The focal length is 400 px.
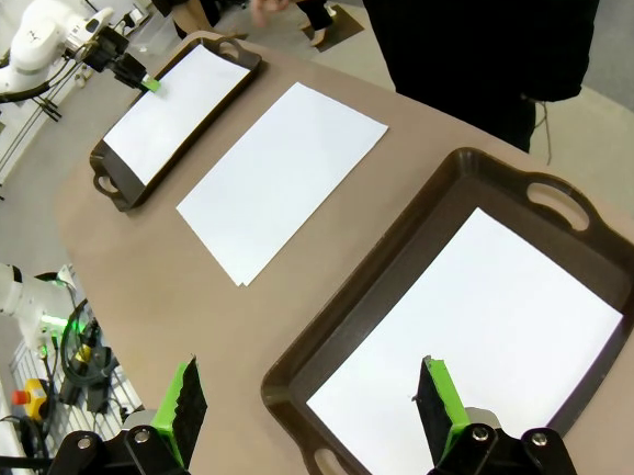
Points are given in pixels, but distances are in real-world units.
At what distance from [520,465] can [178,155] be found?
70.0 cm

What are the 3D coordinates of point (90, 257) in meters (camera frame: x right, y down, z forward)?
(-0.447, 0.036, 0.695)

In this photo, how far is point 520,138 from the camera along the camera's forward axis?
2.448 ft

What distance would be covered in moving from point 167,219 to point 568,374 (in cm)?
62.1

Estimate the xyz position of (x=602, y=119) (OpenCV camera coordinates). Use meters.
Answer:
(1.167, -0.493, 1.269)

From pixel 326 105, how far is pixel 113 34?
46.8 centimetres

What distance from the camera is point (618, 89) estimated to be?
1.28m

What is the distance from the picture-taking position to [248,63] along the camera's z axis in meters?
0.72

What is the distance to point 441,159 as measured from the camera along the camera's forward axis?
488 mm

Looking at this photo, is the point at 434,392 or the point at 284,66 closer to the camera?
the point at 434,392

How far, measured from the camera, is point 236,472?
416 millimetres

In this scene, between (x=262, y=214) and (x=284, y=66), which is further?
(x=284, y=66)

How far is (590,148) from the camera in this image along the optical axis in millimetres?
1250

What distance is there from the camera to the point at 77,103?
3317 mm

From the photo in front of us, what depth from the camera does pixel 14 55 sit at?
52.7cm

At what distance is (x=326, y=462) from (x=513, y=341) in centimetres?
23.3

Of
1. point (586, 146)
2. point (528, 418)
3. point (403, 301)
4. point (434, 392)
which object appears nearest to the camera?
point (434, 392)

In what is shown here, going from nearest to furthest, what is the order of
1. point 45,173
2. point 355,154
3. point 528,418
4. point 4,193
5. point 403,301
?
1. point 528,418
2. point 403,301
3. point 355,154
4. point 45,173
5. point 4,193

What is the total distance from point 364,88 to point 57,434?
102.0cm

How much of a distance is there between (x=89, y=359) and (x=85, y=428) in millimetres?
165

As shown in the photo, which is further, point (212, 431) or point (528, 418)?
point (212, 431)

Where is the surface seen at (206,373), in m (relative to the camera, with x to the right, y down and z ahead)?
(-0.146, 0.180, 0.490)

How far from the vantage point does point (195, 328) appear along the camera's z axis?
0.53 m
